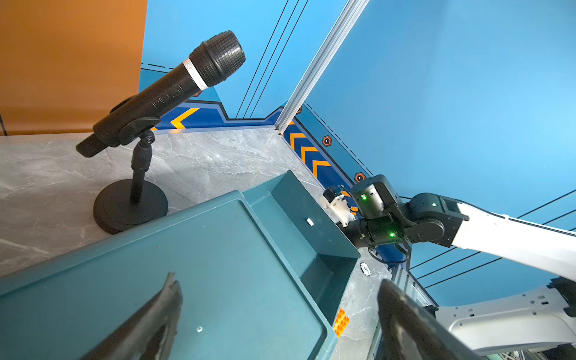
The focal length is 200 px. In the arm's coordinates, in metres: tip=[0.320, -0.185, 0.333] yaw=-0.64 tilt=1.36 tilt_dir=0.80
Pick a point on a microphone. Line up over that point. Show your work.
Microphone: pixel (162, 93)
Going straight down, the gripper lands at: (215, 340)
Gap right in the image ≈ -0.129 m
Gap up in the image ≈ 0.202 m
Image right, in the arm's axes = (cos(yaw), sin(yaw)) = (cos(-0.64), sin(-0.64)) = (0.802, -0.597)
Image up, in the arm's axes = (-sin(yaw), cos(yaw)) = (0.597, 0.802)
Move = gap right * image right + gap up * image up = -0.129 * (0.802, -0.597) + 0.202 * (0.597, 0.802) = (0.017, 0.239) m
Target = tip + move = (0.320, -0.185) + (0.017, 0.239) = (0.337, 0.054) m
Length of the move = sqrt(0.017^2 + 0.239^2) = 0.240 m
Lined up before the move (within 0.02 m)? 0.240 >= 0.02, so no
